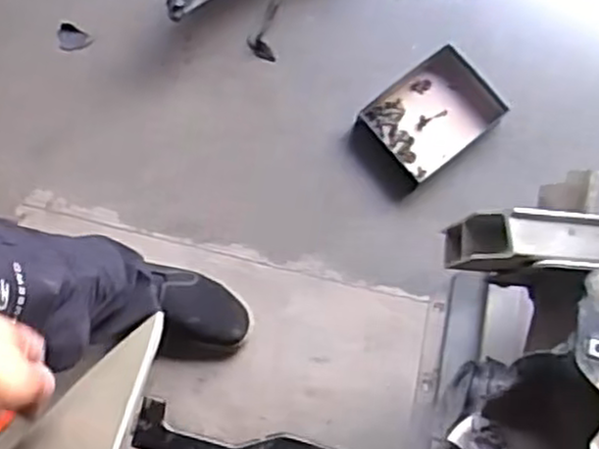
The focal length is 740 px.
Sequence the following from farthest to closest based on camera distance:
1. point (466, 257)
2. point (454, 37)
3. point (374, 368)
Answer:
point (454, 37)
point (374, 368)
point (466, 257)

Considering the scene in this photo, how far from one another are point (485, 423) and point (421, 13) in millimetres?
1076

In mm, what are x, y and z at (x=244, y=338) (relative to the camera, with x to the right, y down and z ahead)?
(-93, 193, 1253)

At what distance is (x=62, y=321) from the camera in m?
0.754

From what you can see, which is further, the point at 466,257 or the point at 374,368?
the point at 374,368

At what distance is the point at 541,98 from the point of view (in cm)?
142.1

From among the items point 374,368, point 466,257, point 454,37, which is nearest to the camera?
point 466,257

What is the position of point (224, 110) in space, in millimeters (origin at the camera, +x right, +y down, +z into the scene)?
(-137, -210, 1371)

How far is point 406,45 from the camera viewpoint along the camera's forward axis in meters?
1.434

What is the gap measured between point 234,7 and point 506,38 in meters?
0.531

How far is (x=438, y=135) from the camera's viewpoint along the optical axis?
136.4cm

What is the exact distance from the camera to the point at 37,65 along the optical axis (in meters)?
1.373

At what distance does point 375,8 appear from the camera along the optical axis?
1.435m

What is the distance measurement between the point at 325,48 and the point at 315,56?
0.026 metres

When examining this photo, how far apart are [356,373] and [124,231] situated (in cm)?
46.9

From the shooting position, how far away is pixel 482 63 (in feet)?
4.753

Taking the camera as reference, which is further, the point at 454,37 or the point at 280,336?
the point at 454,37

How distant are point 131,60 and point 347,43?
1.320ft

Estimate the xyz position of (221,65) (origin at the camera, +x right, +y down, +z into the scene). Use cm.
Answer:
(-14.5, -29.3, 137.5)

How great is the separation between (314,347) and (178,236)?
30.3 centimetres

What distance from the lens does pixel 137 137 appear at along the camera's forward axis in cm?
139.0

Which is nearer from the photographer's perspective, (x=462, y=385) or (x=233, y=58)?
(x=462, y=385)

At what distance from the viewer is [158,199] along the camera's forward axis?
4.410ft
